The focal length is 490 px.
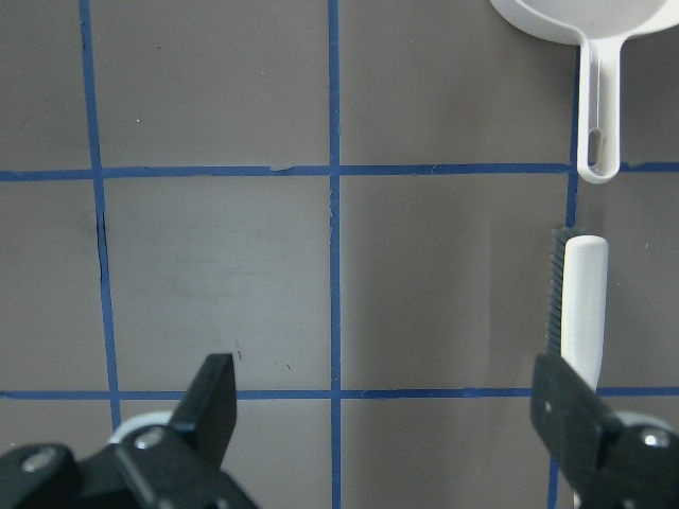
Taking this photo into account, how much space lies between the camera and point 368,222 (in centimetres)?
49.9

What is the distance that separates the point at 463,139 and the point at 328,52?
157mm

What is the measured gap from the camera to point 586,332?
1.470 ft

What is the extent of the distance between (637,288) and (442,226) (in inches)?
8.24

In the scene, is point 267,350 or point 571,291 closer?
point 571,291

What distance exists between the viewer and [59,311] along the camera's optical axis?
507 mm

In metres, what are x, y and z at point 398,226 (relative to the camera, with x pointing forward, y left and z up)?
(0.499, -0.055, 0.027)

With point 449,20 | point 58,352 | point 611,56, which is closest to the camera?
point 611,56

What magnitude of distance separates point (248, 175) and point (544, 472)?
43.3cm

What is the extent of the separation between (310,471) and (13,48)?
0.518 metres

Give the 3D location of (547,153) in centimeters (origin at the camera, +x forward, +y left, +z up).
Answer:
(49.4, -20.5, 10.1)

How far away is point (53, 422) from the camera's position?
0.515 metres

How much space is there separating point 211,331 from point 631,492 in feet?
1.519

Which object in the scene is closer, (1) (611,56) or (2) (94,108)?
(1) (611,56)

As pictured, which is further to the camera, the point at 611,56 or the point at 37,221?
the point at 37,221

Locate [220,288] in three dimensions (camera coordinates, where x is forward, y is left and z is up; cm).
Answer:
(50.5, 12.8, -3.7)

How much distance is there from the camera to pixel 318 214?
19.54 inches

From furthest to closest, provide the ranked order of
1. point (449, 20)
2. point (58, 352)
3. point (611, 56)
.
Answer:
point (58, 352) > point (449, 20) > point (611, 56)

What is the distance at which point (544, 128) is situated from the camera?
493mm

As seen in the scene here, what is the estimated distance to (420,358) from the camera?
0.507 m

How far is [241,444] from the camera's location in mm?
514

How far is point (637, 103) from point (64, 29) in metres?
0.569

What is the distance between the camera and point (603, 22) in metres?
0.482
